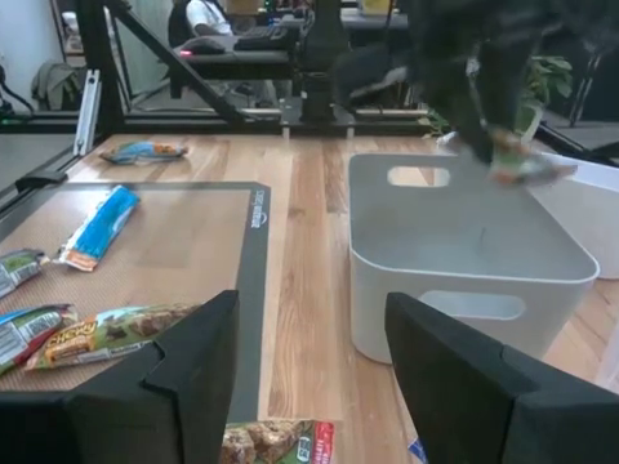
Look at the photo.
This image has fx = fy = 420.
Distance (the surface at column 75, row 364, the surface at column 468, row 70): 32.9 cm
Distance (the surface at column 134, row 371, the surface at column 188, row 267): 32.3 cm
Distance (the surface at column 386, row 285, the surface at column 418, row 213): 20.0 cm
the surface at column 130, row 177 camera distance: 55.2 cm
